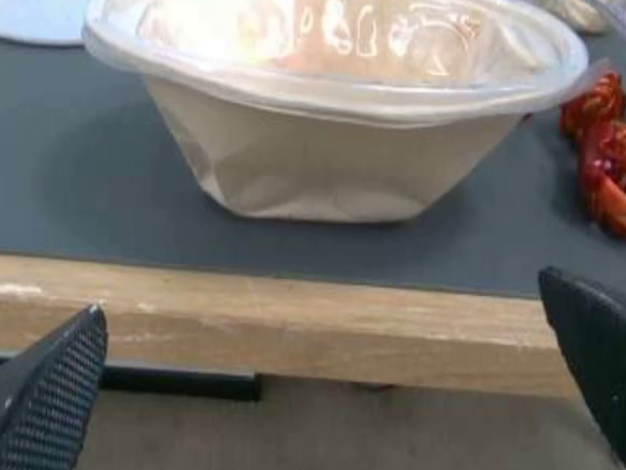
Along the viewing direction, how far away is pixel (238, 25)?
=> I'd say 27.2 cm.
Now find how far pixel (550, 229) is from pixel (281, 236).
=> Somewhere around 13.2 cm.
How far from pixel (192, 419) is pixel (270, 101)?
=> Close to 102.8 cm.
